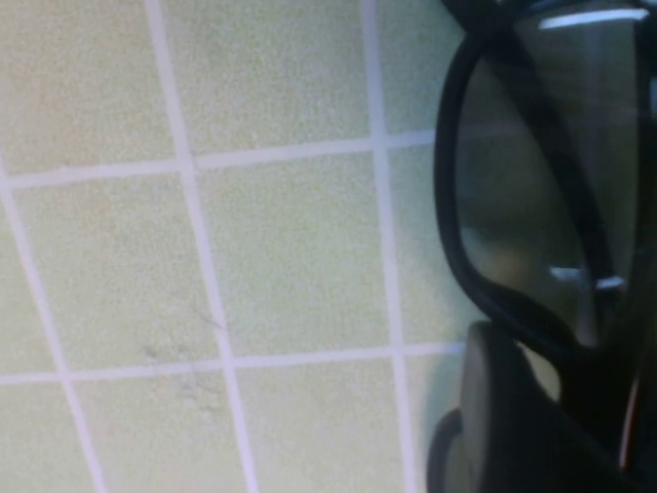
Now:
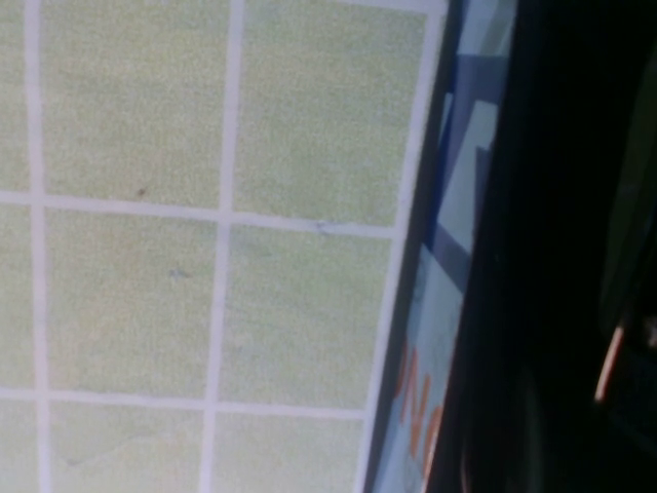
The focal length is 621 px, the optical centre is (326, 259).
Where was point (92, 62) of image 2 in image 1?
out of view
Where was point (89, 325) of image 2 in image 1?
out of view
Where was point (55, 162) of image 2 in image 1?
out of view
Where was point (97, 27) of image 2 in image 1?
out of view
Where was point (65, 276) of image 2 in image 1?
out of view
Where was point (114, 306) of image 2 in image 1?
out of view
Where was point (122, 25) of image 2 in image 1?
out of view
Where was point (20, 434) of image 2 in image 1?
out of view
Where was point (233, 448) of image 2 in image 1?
out of view
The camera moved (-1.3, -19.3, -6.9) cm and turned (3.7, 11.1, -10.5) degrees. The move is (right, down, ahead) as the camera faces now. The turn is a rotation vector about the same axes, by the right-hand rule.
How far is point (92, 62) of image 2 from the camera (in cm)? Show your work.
Match in image 1: out of view, so can't triangulate
Estimated depth ≈ 12.5 cm
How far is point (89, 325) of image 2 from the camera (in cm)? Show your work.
Match in image 1: out of view, so can't triangulate
Estimated depth ≈ 14.3 cm
